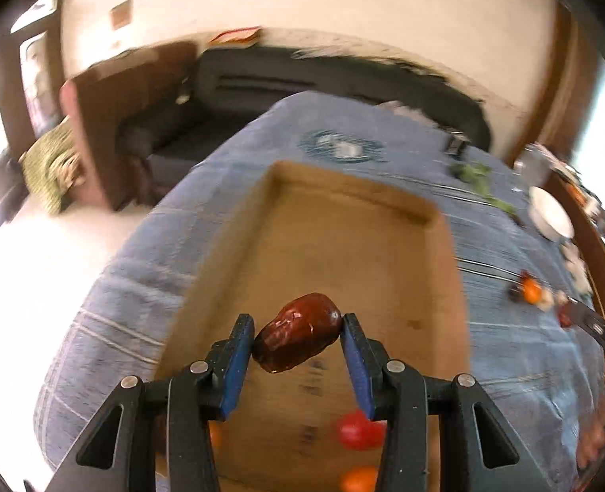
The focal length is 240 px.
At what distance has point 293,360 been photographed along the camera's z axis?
0.104 metres

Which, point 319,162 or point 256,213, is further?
point 319,162

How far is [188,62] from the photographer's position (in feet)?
3.552

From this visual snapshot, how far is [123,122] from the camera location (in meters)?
0.937

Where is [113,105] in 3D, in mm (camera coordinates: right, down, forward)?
(-966, -744, 819)

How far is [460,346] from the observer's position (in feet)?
0.489

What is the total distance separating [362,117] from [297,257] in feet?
1.492

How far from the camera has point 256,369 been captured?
5.96 inches

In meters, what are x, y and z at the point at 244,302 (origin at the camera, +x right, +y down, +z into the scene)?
(-0.045, 0.044, 0.184)

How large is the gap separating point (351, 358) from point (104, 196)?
1592mm

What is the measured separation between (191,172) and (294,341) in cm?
27.6

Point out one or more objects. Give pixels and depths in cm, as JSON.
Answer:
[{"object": "dark red date", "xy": [298, 332], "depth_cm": 10.4}, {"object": "cardboard box", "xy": [437, 275], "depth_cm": 22.0}, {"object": "red fruit", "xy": [356, 429], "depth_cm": 11.1}]

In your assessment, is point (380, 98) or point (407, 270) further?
point (380, 98)

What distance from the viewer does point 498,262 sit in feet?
0.866

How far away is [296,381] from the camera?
0.150 meters

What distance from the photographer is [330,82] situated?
1.077 meters

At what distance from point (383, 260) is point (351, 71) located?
1239 millimetres
